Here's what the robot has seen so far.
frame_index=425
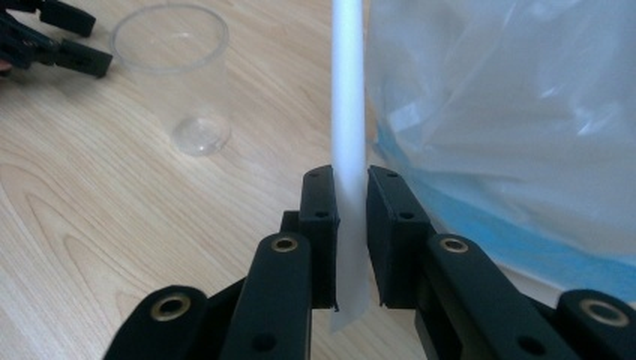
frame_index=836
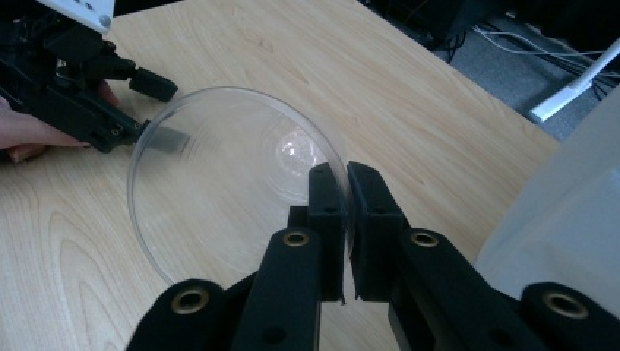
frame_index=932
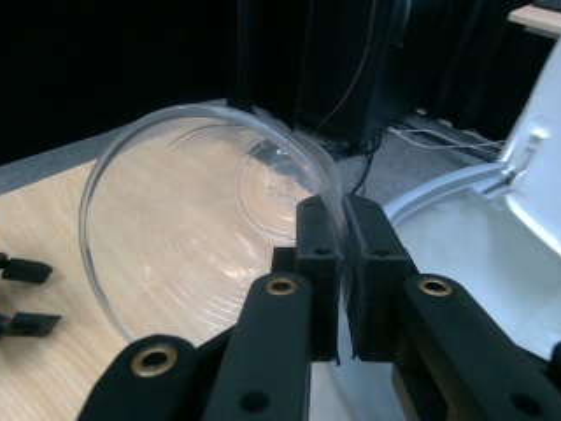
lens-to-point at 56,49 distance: 115.2 cm
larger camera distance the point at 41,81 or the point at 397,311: The point at 41,81
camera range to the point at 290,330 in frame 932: 6.1 cm
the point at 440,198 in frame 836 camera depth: 30.6 cm
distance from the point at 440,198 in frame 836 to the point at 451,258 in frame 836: 26.0 cm
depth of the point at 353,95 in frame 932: 156.1 cm
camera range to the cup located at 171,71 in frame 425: 18.7 cm
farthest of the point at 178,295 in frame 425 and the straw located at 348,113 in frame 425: The straw located at 348,113 in frame 425
